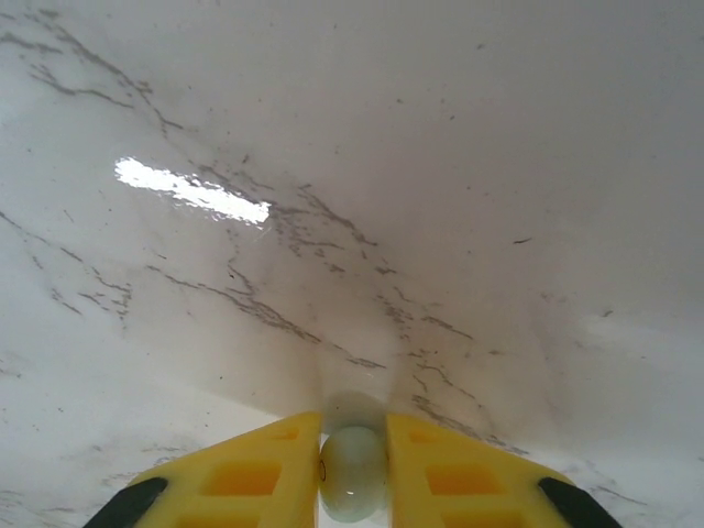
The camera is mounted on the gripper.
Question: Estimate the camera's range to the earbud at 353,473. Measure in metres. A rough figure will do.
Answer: about 0.08 metres

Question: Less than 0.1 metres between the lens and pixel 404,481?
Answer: yep

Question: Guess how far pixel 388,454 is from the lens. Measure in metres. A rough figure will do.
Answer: about 0.08 metres

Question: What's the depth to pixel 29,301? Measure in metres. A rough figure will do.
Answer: about 0.09 metres

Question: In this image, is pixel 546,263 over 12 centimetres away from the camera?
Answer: nope

